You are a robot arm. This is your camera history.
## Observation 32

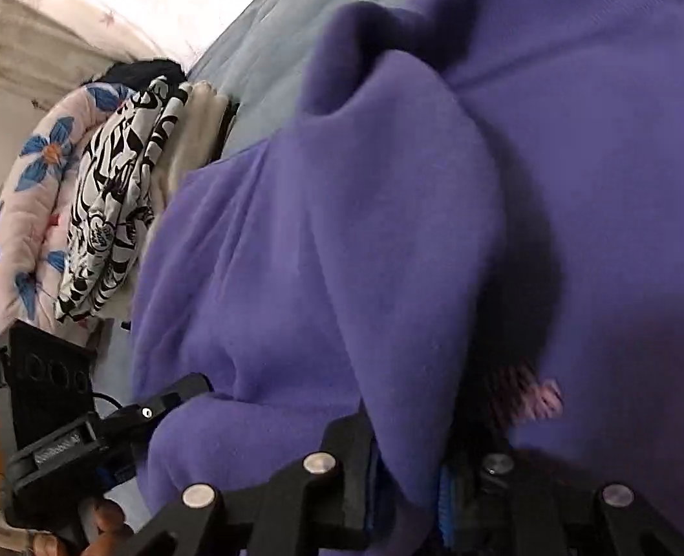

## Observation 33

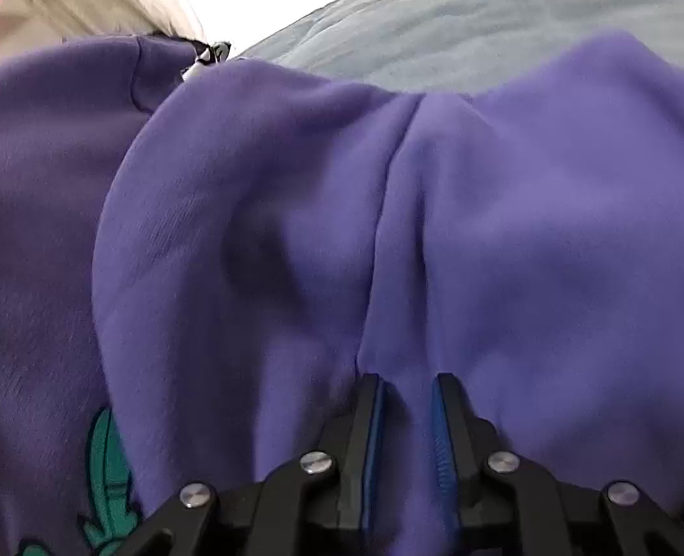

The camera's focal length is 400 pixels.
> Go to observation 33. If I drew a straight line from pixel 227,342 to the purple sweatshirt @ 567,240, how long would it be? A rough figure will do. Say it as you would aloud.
One hundred four millimetres.
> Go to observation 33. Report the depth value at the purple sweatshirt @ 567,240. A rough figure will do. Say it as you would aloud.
Ninety-nine millimetres.
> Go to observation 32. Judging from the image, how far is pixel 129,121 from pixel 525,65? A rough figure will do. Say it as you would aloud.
Four hundred eighty-nine millimetres.
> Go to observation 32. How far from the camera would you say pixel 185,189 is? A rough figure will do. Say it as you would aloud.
Two hundred fifty-four millimetres.
